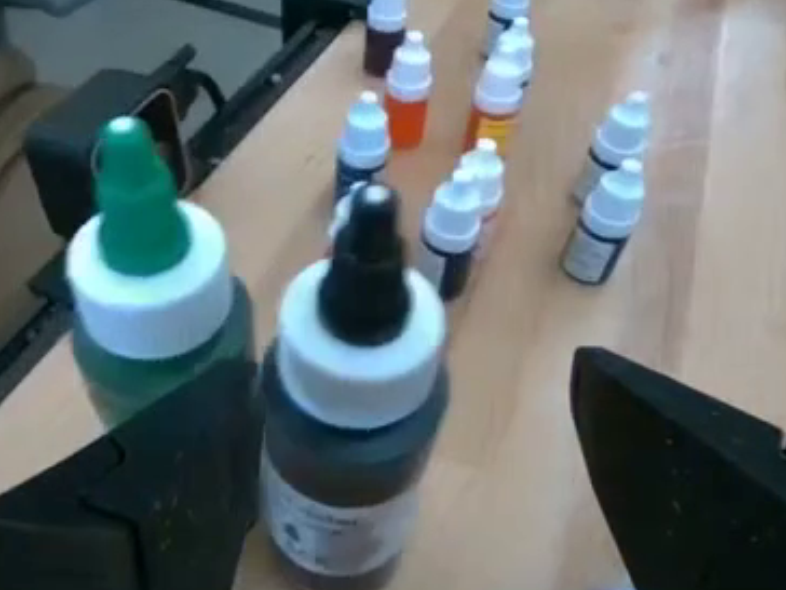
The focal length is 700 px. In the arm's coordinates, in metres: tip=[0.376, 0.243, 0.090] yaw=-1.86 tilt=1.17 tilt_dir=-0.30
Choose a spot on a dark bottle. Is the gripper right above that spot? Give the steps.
Dark bottle: pixel (350, 400)
Going straight down, the gripper lands at: (417, 399)
Offset right in the picture ≈ -0.012 m
Offset up in the picture ≈ -0.003 m
Picture right, in the arm's axes = (cos(yaw), sin(yaw)) = (cos(-1.86), sin(-1.86)) = (-0.285, -0.958)
Picture up, in the arm's axes = (-sin(yaw), cos(yaw)) = (0.958, -0.285)
Move = offset right · picture right + offset up · picture up = -0.012 · (-0.285, -0.958) + (-0.003) · (0.958, -0.285) = (0.001, 0.012) m
Target = tip + move = (0.376, 0.243) + (0.001, 0.012) = (0.377, 0.255) m
Distance to move = √(0.001² + 0.012²) = 0.012 m
Lined up (within 0.02 m)? 0.012 < 0.02, so yes
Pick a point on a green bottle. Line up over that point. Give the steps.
Green bottle: pixel (145, 295)
Going straight down, the gripper lands at: (417, 399)
Offset right in the picture ≈ -0.045 m
Offset up in the picture ≈ 0.012 m
Picture right, in the arm's axes = (cos(yaw), sin(yaw)) = (cos(-1.86), sin(-1.86)) = (-0.285, -0.958)
Picture up, in the arm's axes = (-sin(yaw), cos(yaw)) = (0.958, -0.285)
Move = offset right · picture right + offset up · picture up = -0.045 · (-0.285, -0.958) + 0.012 · (0.958, -0.285) = (0.024, 0.040) m
Target = tip + move = (0.376, 0.243) + (0.024, 0.040) = (0.400, 0.283) m
Distance to move = √(0.024² + 0.040²) = 0.047 m
Already lined up (within 0.02 m)? 0.047 ≥ 0.02, so no
